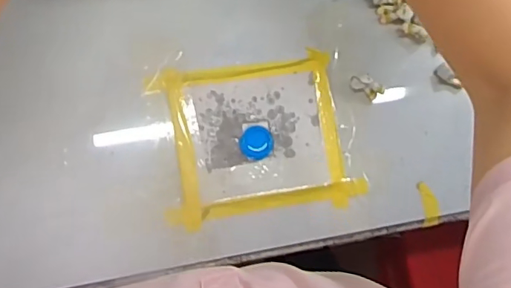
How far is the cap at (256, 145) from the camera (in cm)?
46.7
